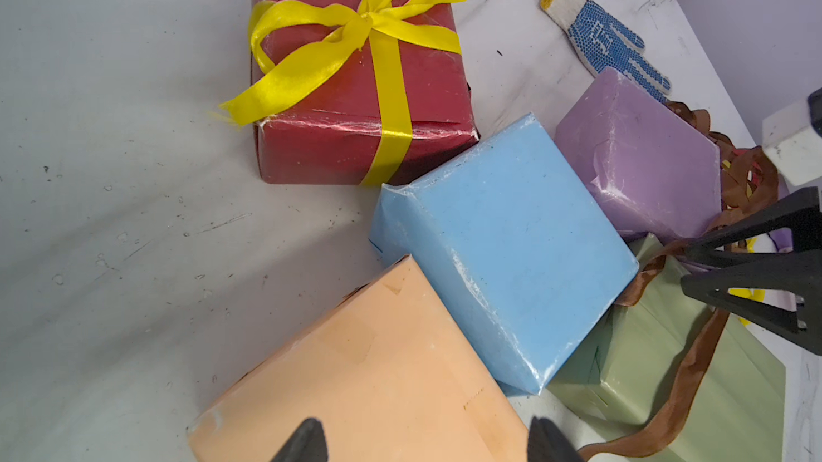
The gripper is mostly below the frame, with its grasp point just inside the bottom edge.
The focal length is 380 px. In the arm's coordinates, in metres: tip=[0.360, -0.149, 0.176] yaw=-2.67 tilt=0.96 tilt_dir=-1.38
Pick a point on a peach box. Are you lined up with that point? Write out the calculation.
Peach box: pixel (382, 418)
Spot straight below the gripper: (358, 428)
Error right in the image ≈ 0.012 m
Error up in the image ≈ 0.004 m
Image right, in the arm's axes = (cos(yaw), sin(yaw)) = (cos(-2.67), sin(-2.67)) = (-0.891, -0.454)
Image up, in the arm's axes = (-sin(yaw), cos(yaw)) = (0.454, -0.891)
Move = error right * image right + error up * image up = 0.012 * (-0.891, -0.454) + 0.004 * (0.454, -0.891) = (-0.009, -0.009) m
New position = tip + move = (0.360, -0.149) + (-0.009, -0.009) = (0.351, -0.158) m
Distance to move = sqrt((-0.009)^2 + (-0.009)^2) = 0.013 m
Lined up (within 0.02 m)? 0.013 < 0.02, so yes
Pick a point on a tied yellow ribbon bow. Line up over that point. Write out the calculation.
Tied yellow ribbon bow: pixel (365, 23)
Spot straight below the gripper: (358, 428)
Error right in the image ≈ -0.020 m
Error up in the image ≈ 0.205 m
Image right, in the arm's axes = (cos(yaw), sin(yaw)) = (cos(-2.67), sin(-2.67)) = (-0.891, -0.454)
Image up, in the arm's axes = (-sin(yaw), cos(yaw)) = (0.454, -0.891)
Move = error right * image right + error up * image up = -0.020 * (-0.891, -0.454) + 0.205 * (0.454, -0.891) = (0.111, -0.174) m
New position = tip + move = (0.360, -0.149) + (0.111, -0.174) = (0.471, -0.323) m
Distance to move = sqrt(0.111^2 + (-0.174)^2) = 0.206 m
Lined up before the move (within 0.02 m)? 0.206 >= 0.02, so no
